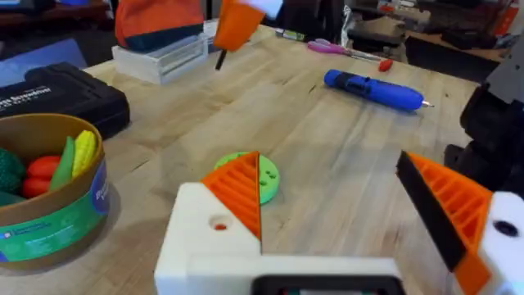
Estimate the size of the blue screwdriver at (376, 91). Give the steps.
True span ≈ 23.6 cm
Endpoints: (324, 78), (433, 105)
Span in the image = √((433 - 324)² + (105 - 78)²) = 112 px
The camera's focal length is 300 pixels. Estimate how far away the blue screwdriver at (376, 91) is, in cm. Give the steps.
Distance = focal length · true span / span in the image = 300 · 23.6 / 112 = 63.2 cm
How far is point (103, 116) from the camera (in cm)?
42.6
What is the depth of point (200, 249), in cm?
11.3
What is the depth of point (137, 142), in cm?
45.0
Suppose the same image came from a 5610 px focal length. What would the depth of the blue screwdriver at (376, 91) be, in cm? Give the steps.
Distance = focal length · true span / span in the image = 5610 · 23.6 / 112 = 1182.1 cm
